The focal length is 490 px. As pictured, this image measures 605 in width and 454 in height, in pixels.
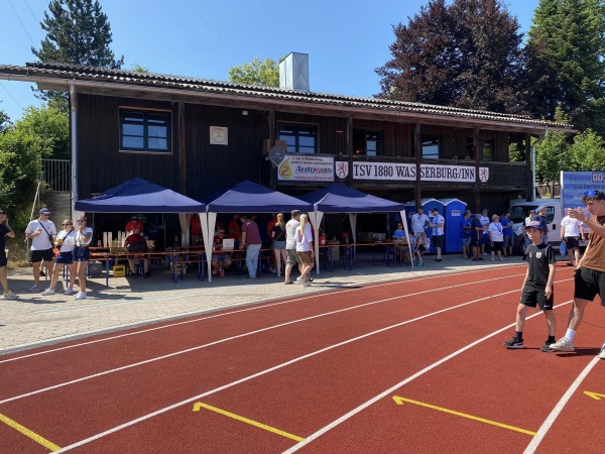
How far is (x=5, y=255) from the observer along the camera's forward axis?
405 inches

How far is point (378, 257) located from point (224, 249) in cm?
804

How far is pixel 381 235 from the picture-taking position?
1814cm

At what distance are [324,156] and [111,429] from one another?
585 inches

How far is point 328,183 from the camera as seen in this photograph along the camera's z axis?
59.9 feet

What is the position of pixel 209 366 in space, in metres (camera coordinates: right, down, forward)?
(-1.08, 1.61, 5.63)

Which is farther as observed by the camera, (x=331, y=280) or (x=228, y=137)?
(x=228, y=137)

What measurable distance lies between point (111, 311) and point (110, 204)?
3764 millimetres

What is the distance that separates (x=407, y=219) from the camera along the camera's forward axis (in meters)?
19.5

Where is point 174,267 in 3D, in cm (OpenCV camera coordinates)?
(-334, 107, 1277)

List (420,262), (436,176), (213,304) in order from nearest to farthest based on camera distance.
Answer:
1. (213,304)
2. (420,262)
3. (436,176)

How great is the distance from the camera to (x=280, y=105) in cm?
1672

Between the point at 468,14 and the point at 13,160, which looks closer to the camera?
the point at 13,160

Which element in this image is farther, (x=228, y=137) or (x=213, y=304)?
(x=228, y=137)

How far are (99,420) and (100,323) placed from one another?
4.17 metres

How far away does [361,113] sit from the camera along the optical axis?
18.3m

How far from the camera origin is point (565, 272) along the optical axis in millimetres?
13859

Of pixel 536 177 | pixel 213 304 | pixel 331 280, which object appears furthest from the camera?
pixel 536 177

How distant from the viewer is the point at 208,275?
13.8 metres

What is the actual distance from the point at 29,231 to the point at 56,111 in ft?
108

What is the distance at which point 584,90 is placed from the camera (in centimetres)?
3734

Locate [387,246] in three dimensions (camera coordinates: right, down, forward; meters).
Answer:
(2.94, 0.68, 16.80)

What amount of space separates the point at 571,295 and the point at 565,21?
36.4m
